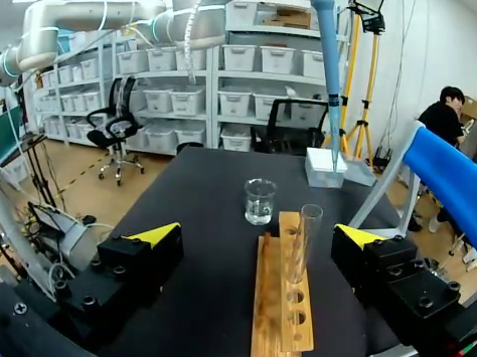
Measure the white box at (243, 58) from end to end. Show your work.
True size: about 25.1 cm
Endpoints: (224, 58), (254, 58)
Apparent size = 254 - 224 = 30 px
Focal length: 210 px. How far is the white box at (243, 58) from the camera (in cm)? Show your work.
Distance = focal length * true size / apparent size = 210 * 25.1 / 30 = 175.7 cm
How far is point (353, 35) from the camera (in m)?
1.426
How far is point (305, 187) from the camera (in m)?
0.587
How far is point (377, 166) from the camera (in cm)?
236.8
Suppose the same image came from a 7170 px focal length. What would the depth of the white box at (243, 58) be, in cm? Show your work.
Distance = focal length * true size / apparent size = 7170 * 25.1 / 30 = 5998.9 cm
